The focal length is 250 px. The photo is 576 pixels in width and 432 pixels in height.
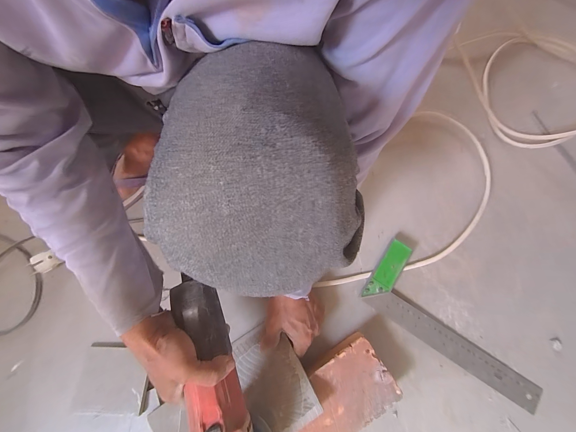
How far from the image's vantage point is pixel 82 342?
44.7cm

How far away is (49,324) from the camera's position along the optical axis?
461mm

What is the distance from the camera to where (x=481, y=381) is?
15.85 inches

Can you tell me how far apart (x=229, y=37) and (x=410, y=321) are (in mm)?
464

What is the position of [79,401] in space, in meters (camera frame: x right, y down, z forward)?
(-0.329, 0.293, 0.399)

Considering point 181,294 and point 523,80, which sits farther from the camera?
point 523,80

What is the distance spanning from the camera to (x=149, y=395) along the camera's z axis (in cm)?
40.0

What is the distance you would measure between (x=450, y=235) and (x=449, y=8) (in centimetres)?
40.3

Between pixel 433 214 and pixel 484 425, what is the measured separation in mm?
343

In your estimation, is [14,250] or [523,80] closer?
[14,250]

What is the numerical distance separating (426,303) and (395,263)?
3.39 inches

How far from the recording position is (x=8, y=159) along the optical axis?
22.2 centimetres

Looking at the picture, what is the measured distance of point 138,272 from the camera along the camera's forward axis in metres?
0.29

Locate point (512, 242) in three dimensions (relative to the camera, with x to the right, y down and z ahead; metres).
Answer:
(0.428, 0.050, 0.484)

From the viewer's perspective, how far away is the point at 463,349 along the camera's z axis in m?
0.41

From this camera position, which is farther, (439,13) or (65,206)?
(65,206)

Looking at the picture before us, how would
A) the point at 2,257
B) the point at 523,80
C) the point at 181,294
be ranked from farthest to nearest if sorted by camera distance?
1. the point at 523,80
2. the point at 2,257
3. the point at 181,294

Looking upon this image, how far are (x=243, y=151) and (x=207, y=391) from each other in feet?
0.95

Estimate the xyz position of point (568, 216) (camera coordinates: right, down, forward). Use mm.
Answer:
(544, 0, 492)

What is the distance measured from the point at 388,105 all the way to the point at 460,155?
0.39 metres

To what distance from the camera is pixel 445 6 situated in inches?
6.49

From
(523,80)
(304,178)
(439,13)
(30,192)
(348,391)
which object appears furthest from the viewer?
(523,80)

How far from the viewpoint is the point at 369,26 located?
0.571 ft
